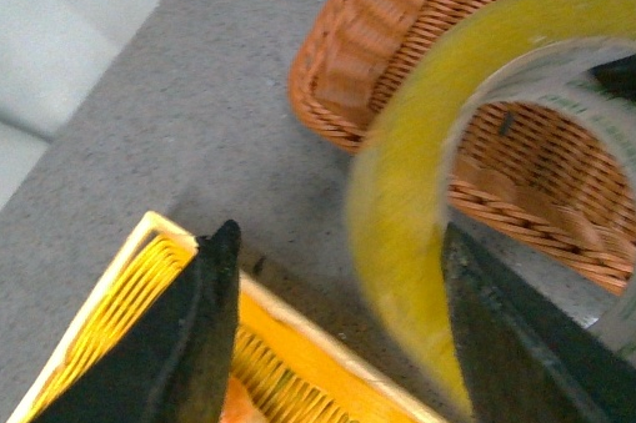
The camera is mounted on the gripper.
How do I reposition the tool tip sideways and up or down so it's aimed at the tape at [396, 197]? Answer in millimeters. Answer in JSON. Positive means right and up.
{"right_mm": 13, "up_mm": 4}
How far are you from the yellow tray at [314, 389]? Measure from the fingertips. Answer in millimeters. Answer in JSON.
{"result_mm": 226}
Given the gripper's current pointing direction, how far ahead of the fingertips is the tape at [396, 197]? Answer in millimeters. Answer in JSON.
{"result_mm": 8}
